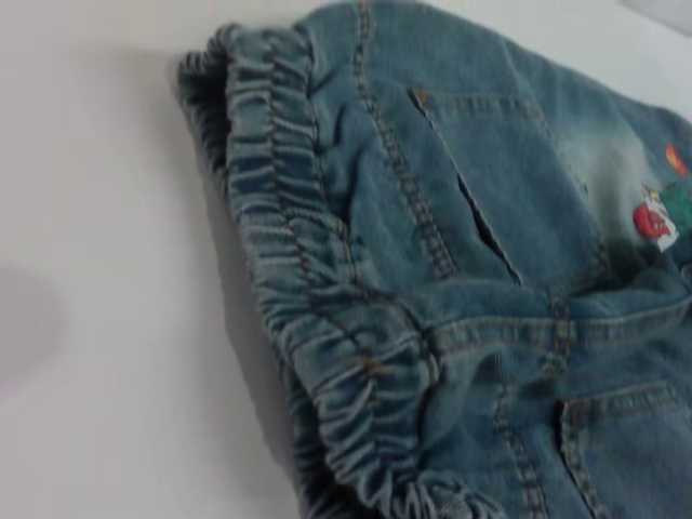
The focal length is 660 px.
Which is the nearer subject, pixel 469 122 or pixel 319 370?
pixel 319 370

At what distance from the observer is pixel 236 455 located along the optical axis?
0.636 ft

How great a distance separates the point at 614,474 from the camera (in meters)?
0.281

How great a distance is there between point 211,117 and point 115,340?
90 millimetres

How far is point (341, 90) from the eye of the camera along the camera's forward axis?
0.269 meters

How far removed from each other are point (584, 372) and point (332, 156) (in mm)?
141

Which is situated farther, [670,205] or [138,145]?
[670,205]

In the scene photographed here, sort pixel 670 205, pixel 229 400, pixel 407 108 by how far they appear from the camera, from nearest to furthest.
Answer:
pixel 229 400
pixel 407 108
pixel 670 205

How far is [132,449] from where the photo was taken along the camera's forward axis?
0.583ft

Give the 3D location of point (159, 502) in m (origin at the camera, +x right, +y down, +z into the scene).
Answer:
(-0.048, 0.063, 0.176)

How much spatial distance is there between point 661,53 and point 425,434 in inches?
20.82

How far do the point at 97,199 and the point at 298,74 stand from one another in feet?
0.276

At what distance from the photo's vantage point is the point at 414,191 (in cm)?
27.4

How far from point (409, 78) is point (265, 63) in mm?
103

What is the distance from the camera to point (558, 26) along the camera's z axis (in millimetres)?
483

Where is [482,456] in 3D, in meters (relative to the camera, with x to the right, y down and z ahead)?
(0.051, 0.069, 0.238)

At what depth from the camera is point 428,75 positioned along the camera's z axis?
322 millimetres

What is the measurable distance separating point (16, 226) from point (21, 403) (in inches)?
1.98

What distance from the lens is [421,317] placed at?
220 mm

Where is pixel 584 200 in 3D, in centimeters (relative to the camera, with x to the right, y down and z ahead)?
(13.4, -3.5, 36.4)

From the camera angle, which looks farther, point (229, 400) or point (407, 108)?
point (407, 108)

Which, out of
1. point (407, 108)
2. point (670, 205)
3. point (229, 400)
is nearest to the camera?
point (229, 400)

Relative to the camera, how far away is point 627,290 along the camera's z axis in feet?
1.036
